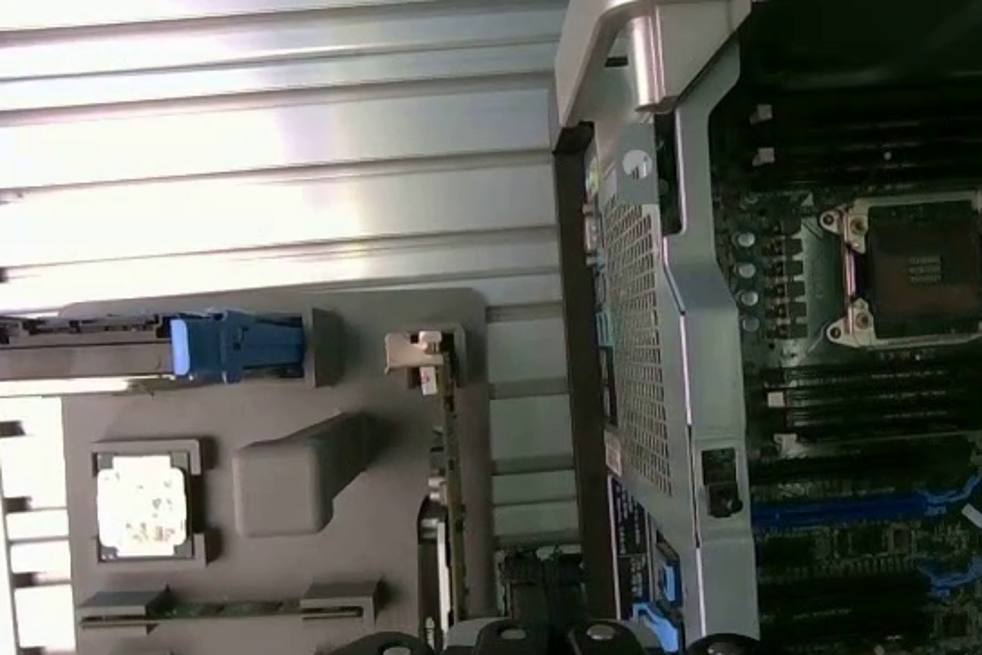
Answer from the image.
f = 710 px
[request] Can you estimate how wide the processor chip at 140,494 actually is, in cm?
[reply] About 4.4 centimeters.
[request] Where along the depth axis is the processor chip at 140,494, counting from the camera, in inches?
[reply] The depth is 13.7 inches.
